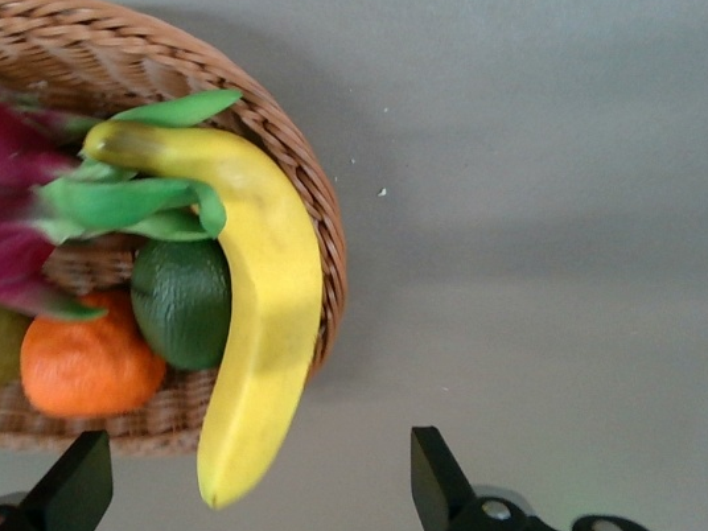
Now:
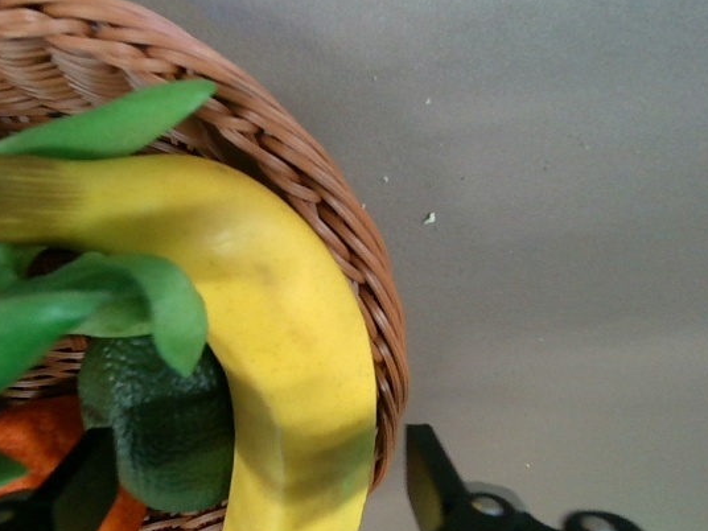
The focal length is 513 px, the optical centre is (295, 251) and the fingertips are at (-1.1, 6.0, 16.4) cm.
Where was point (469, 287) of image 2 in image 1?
[407, 246]
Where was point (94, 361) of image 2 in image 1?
[146, 257]
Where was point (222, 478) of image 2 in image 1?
[219, 344]
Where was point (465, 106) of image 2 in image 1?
[412, 115]
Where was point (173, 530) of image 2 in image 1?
[179, 396]
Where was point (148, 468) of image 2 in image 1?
[174, 330]
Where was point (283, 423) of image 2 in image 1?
[262, 295]
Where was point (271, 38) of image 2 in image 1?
[281, 57]
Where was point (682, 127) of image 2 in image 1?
[562, 145]
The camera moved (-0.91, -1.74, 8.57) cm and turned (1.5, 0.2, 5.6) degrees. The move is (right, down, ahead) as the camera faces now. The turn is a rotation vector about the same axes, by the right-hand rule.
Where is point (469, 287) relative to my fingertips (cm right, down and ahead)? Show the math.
In image 1: (407, 246)
Lens distortion: small
With the camera's turn undone = (407, 246) rotated by (-1.5, -0.2, -5.6) degrees = (405, 249)
Parallax in x = 405 - 469 = -64 px
Pixels from centre = 405 - 295 = 110 px
Depth = (focal length * move right - pixels from centre * move ahead) / parallax = (513 * (-0.91) - 110 * 8.57) / (-64) = (-466.83 - 942.7) / (-64) = -1409.53 / (-64) = 22.0 cm
Right of the camera = (x - centre x) * depth / focal length = (469 - 295) * 22.0 / 513 = 7.5 cm
Down from the camera = (y - centre y) * depth / focal length = (287 - 251) * 22.0 / 513 = 1.5 cm
From the fingertips = (right, down, depth) - fingertips = (7.5, 1.5, 22.0) - (-1.1, 6.0, 16.4) = (8.6, -4.5, 5.6) cm
Between the fingers? no
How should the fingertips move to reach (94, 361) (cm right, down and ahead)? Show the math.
In image 1: (146, 257)
Lens distortion: small
With the camera's turn undone = (146, 257) rotated by (-1.5, -0.2, -5.6) degrees = (146, 285)
Parallax in y = 285 - 361 = -76 px
Pixels from centre = 285 - 251 = 34 px
Depth = (focal length * move down - pixels from centre * move ahead) / parallax = (513 * (-1.74) - 34 * 8.57) / (-76) = (-892.62 - 291.38) / (-76) = -1184 / (-76) = 15.6 cm
Right of the camera = (x - centre x) * depth / focal length = (94 - 295) * 15.6 / 513 = -6.1 cm
Down from the camera = (y - centre y) * depth / focal length = (361 - 251) * 15.6 / 513 = 3.3 cm
From the fingertips = (right, down, depth) - fingertips = (-6.1, 3.3, 15.6) - (-1.1, 6.0, 16.4) = (-5.0, -2.7, -0.8) cm
Between the fingers? no
